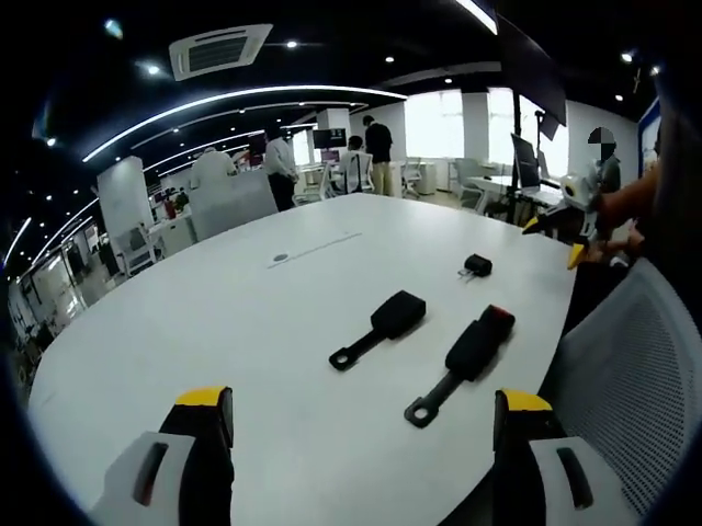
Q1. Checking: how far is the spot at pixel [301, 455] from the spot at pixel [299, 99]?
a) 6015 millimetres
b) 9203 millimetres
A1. a

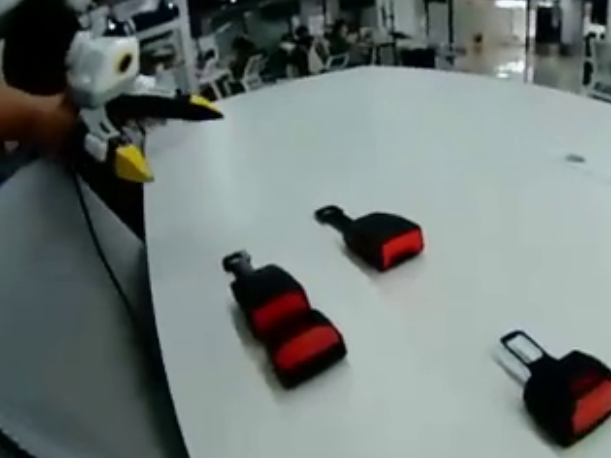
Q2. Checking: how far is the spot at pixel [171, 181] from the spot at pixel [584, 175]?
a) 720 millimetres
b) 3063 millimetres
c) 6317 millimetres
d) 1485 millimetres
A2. a

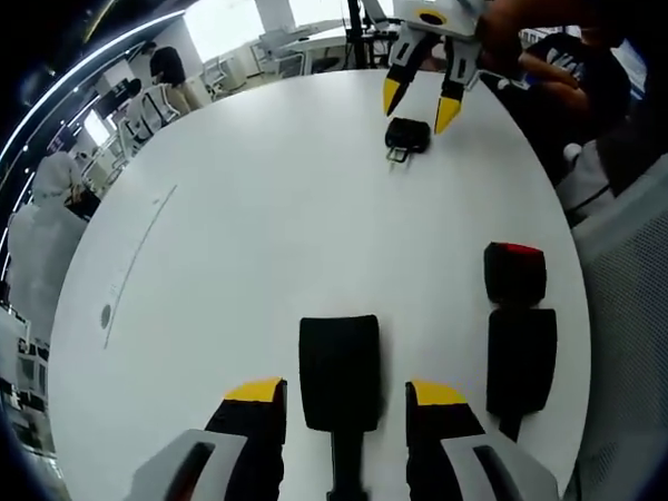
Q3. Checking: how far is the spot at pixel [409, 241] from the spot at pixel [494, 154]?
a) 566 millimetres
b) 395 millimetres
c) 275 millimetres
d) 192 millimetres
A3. d

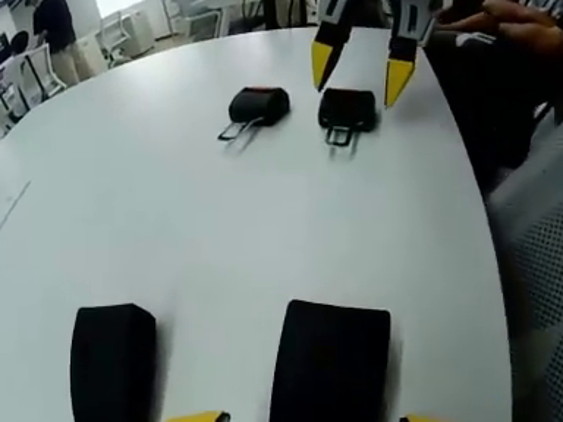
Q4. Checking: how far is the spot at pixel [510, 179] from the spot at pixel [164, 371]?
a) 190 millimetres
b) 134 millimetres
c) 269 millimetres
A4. c

